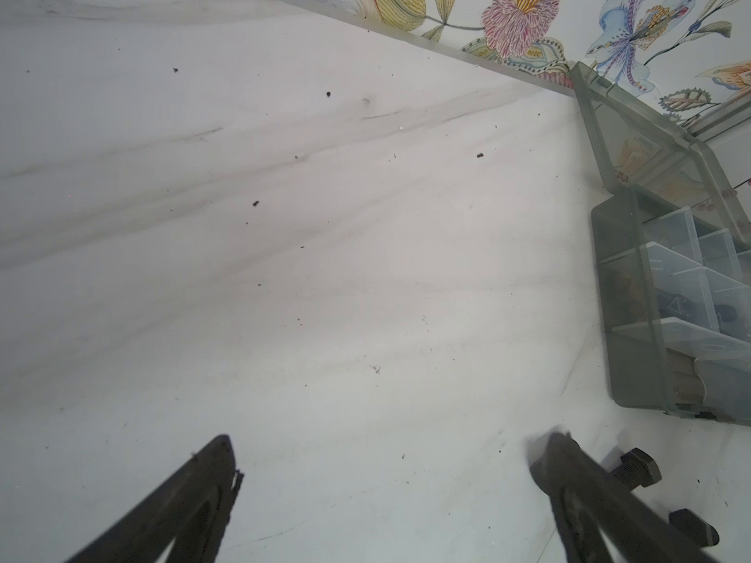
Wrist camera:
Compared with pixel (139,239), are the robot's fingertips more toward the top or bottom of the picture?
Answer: Bottom.
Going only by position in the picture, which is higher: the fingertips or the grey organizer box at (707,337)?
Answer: The grey organizer box at (707,337).
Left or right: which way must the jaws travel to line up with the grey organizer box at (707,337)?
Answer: right
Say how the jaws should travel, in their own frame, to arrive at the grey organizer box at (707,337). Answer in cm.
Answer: 27.8 right, 8.4 down, 16.1 forward
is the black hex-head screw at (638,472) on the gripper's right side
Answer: Yes.
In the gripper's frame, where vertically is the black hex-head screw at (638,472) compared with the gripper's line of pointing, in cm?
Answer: 15.0 down
